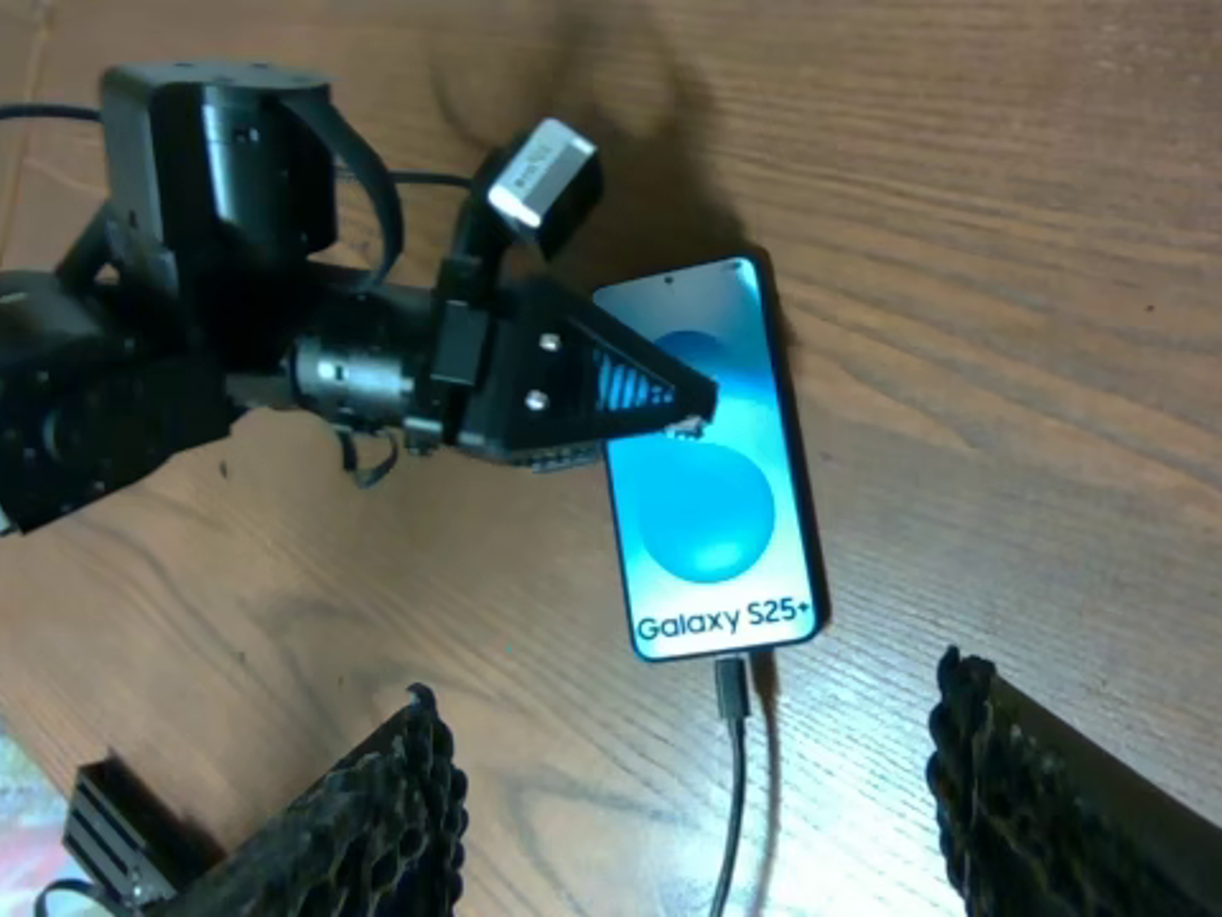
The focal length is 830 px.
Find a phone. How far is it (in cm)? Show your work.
Pixel: (711, 495)
Opposite edges: (678, 270), (733, 650)
Size in pixels = √((733 - 678)² + (650 - 270)²) = 384 px
Real size ≈ 15.8 cm
Depth = focal length × real size / size in pixels = 830 × 15.8 / 384 = 34.2 cm
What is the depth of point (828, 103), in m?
0.33
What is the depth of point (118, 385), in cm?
25.7
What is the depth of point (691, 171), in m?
0.36
